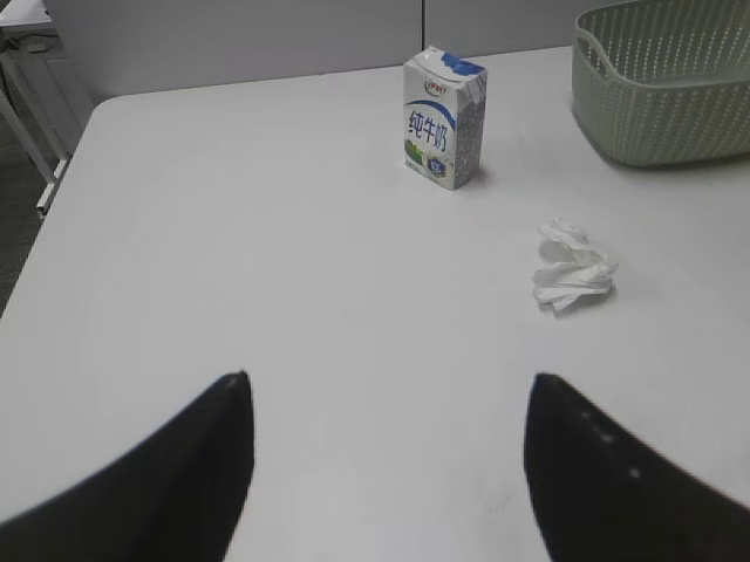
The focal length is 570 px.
End to end, the milk carton at x=443, y=87 spans about 109 mm.
A grasp on the milk carton at x=443, y=87 requires a jaw opening of about 68 mm.
Between the milk carton at x=443, y=87 and the basket at x=660, y=64, the one more in the foreground is the milk carton.
Straight-line distance, the basket at x=660, y=64 to the milk carton at x=443, y=87: 299 mm.
